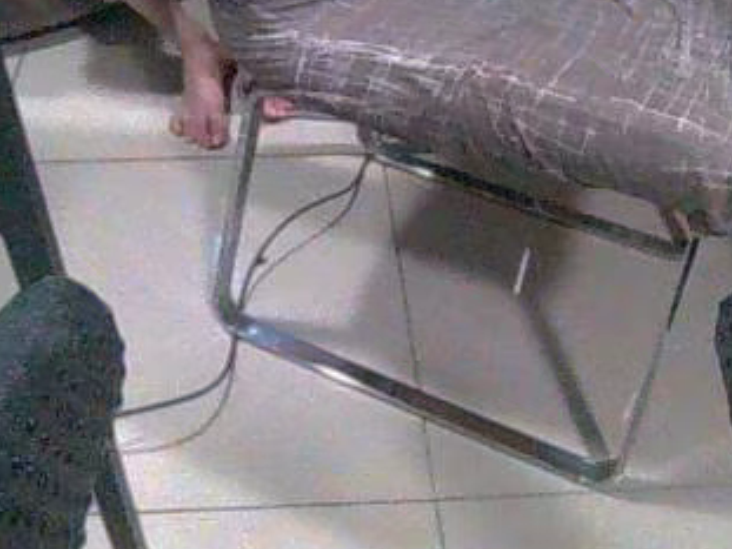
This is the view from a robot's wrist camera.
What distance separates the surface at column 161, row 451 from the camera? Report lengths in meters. 0.965 meters
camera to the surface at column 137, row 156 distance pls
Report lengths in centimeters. 126.3 centimeters
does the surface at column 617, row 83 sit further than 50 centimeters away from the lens yep
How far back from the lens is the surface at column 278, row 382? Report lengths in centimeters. 102.5 centimeters
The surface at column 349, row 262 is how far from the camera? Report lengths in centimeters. 114.7 centimeters
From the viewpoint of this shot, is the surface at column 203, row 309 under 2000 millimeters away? yep
